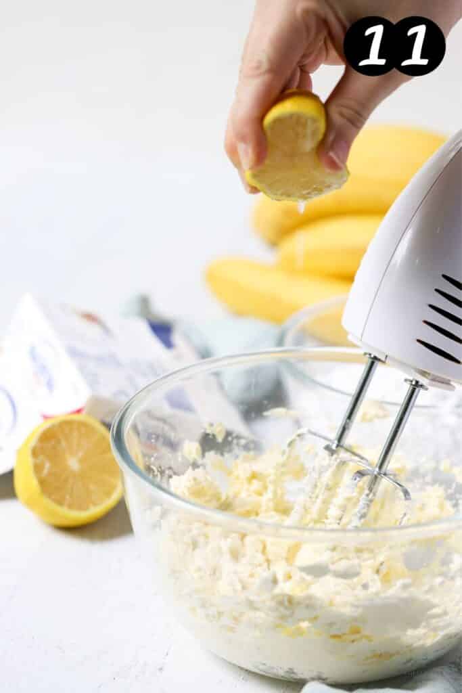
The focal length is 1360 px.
How far is the spot at (218,225) from where the picture was taken (centimeters)? Say it as you would aloud.

one hundred thirty-four centimetres

Measure how far the lemon half on counter at (67,472) and the banana at (364,183) are from each other. [centimeters] Say it as you would aloud.

forty-one centimetres

What's the camera-distance offset of the banana at (364,183) beyond the lemon half being squeezed at (295,150) (centimeters)? Say it as you would aloud.

forty-four centimetres

What is the depth value of the lemon half on counter at (67,472) (centimeters)? Say it as you would aloud.

seventy-seven centimetres

If you measured straight from the spot at (410,288) to the lemon half being squeezed at (295,150) with a ruler, what would you get (centimeters)? Say it as you would aloud.

eight centimetres

Please report the distance between the lens and the spot at (443,578). [centimeters] Say it as you would aloud.

sixty-two centimetres

Camera-to-spot at (316,171) range (centimeters)? Say it as you would aloud.

sixty-three centimetres

